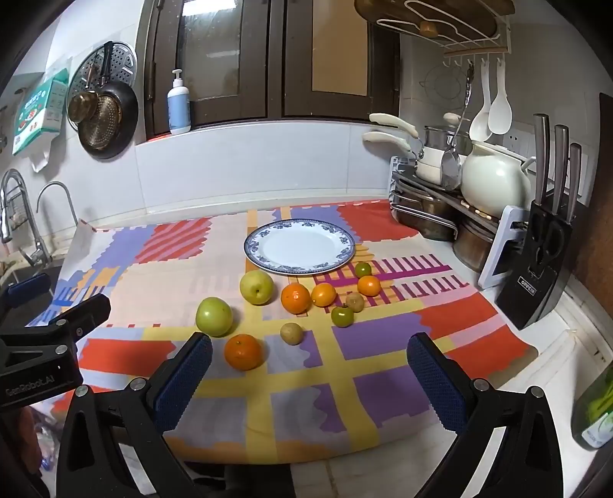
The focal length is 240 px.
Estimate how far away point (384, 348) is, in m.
0.27
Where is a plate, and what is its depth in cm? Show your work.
Location: (284, 246)
Endpoints: (243, 246), (354, 246)
Span in pixels = 354 - 243 = 111 px
Real span ~ 21.9 cm
Depth = focal length * real span / span in pixels = 240 * 21.9 / 111 = 47.4 cm
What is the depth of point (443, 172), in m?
0.43
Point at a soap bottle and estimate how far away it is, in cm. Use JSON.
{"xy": [179, 120], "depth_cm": 45.5}
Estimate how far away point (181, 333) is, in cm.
27.9
